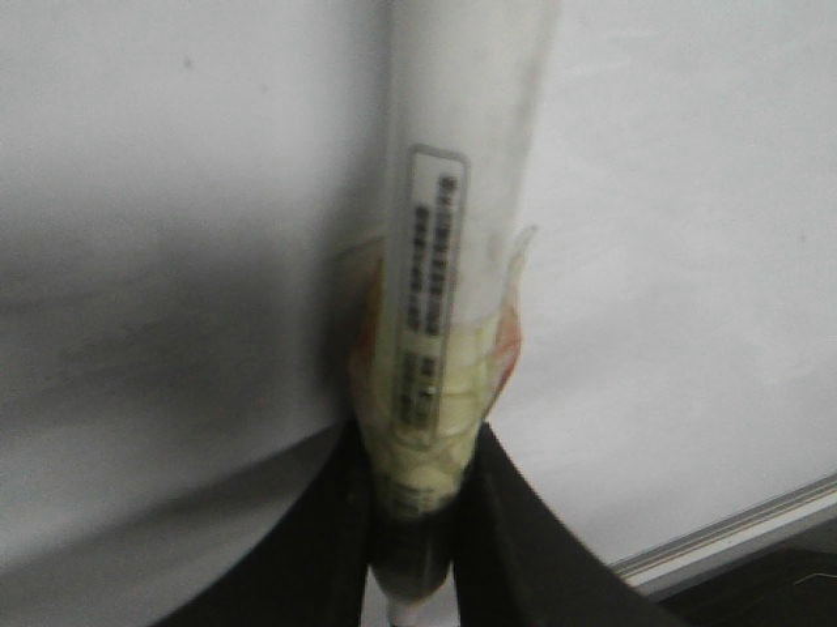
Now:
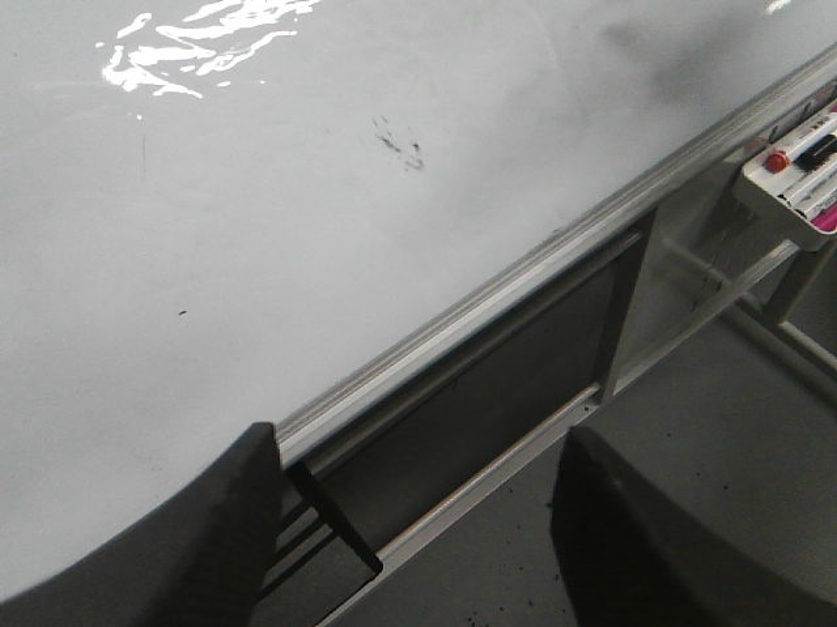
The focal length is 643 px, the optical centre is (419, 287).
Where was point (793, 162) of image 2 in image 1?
out of view
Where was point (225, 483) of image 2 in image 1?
on the gripper
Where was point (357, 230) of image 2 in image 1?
[767, 384]
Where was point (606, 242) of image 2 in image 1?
out of view
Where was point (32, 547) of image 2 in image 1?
out of view
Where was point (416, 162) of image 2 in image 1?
out of view
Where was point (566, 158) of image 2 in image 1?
out of view
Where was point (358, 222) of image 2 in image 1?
[776, 373]
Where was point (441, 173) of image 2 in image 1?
out of view
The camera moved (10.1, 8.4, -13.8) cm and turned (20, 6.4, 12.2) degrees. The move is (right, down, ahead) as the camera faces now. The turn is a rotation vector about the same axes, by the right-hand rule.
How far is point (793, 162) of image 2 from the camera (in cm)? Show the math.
Match in image 1: out of view, so can't triangulate
Depth ~ 54.6 cm
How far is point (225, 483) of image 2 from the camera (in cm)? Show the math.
Match in image 1: it moves with the camera, so can't triangulate
Depth ~ 8.8 cm
